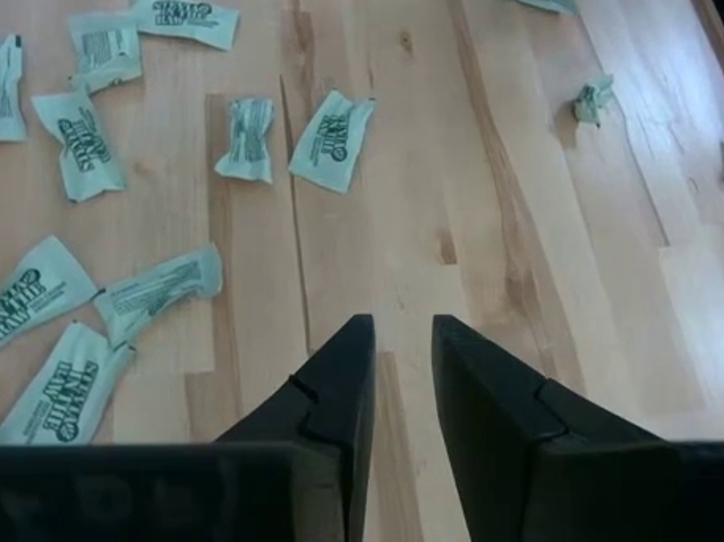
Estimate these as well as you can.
Query: Poking the stray packet seen at column 49, row 286 so it moves away from the image's vertical centre line: left or right side?
Result: right
Query: To make space for a caption beside the stray packet seen at column 49, row 286, away from the pale green packet seen at column 328, row 149, should the image be padded on the left or right edge?
Result: left
